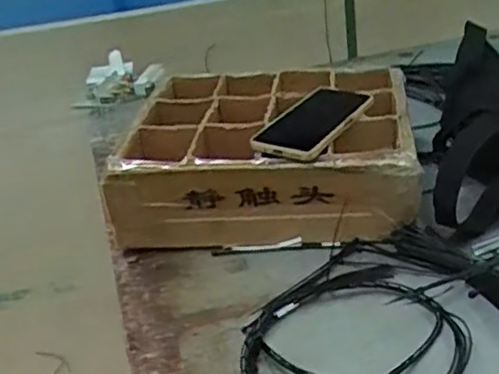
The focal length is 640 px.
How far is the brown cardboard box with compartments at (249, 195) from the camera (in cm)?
82.1
